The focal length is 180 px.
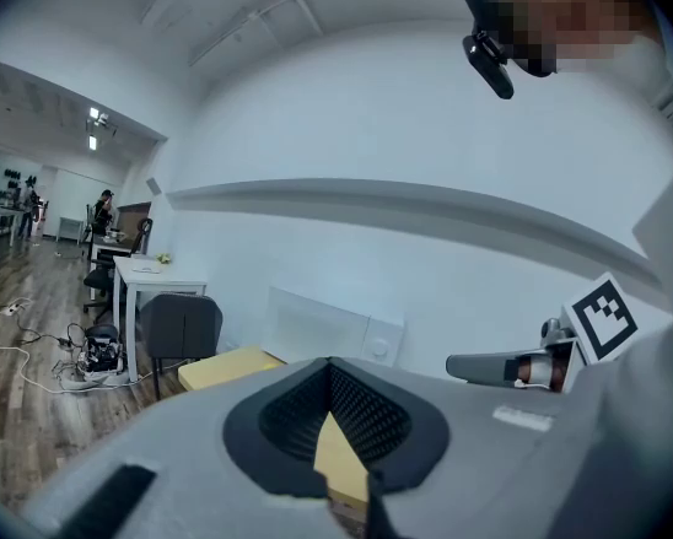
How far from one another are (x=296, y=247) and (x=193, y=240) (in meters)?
1.164

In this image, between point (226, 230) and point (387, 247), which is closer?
point (387, 247)

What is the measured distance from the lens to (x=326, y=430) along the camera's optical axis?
1.138 feet

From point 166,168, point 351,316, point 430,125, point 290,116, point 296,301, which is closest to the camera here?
point 351,316

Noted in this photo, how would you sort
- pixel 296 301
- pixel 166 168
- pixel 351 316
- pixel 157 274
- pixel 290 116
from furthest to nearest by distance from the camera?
pixel 166 168 > pixel 157 274 > pixel 290 116 > pixel 296 301 > pixel 351 316

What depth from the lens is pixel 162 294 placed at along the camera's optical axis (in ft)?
2.051

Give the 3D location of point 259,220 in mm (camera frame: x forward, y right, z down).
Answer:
(1102, -487, -317)

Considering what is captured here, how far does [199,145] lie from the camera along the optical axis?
1329mm

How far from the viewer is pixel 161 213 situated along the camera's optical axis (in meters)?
1.545

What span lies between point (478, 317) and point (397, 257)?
1.396 ft

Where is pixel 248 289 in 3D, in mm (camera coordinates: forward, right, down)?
(1082, -550, 124)

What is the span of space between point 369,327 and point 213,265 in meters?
1.292

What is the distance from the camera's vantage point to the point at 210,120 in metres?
1.339

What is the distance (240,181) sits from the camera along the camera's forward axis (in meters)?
0.994

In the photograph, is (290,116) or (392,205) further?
(290,116)

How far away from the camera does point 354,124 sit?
758mm

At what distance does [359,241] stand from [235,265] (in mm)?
850

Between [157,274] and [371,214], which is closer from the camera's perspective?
[371,214]

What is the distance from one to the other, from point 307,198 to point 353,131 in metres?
0.418

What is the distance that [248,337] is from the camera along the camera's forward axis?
3.462 ft

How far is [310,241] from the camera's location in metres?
0.955

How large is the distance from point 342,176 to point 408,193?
0.958 ft

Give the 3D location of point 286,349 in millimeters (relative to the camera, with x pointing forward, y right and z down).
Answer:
(580, -165, 271)
